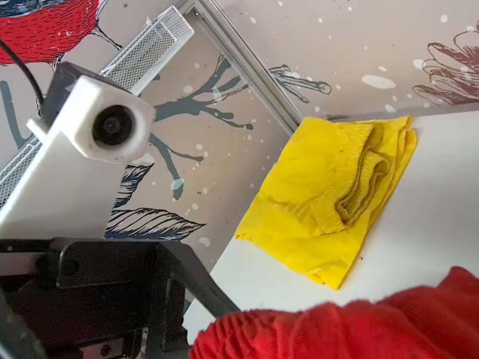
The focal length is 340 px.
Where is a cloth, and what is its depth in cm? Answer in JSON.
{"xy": [327, 188], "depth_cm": 55.9}
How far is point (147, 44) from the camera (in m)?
0.610
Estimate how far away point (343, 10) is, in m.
0.568
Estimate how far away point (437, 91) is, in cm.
58.4
